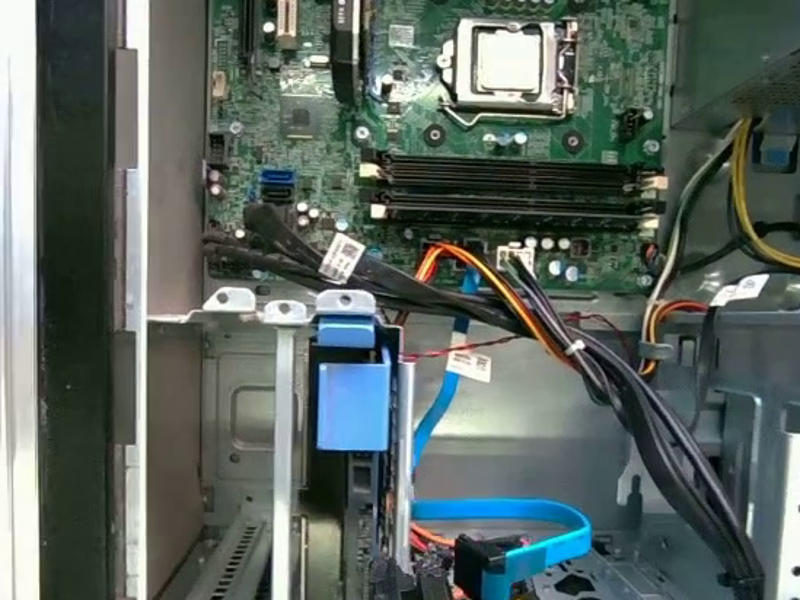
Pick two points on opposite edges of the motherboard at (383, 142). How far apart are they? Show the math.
Actual size ≈ 24.0 cm
Edge pixels: (208, 140), (662, 147)
Apparent size = sqrt((662 - 208)^2 + (147 - 140)^2) = 454 px
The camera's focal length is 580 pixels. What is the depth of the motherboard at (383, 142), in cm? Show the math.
Distance from the camera = focal length * actual size / apparent size = 580 * 24.0 / 454 = 30.7 cm
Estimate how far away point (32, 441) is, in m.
0.328
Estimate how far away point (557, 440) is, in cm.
33.7
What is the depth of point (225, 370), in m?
0.324
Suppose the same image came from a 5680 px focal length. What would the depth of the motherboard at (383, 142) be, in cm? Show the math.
Distance from the camera = focal length * actual size / apparent size = 5680 * 24.0 / 454 = 300.3 cm
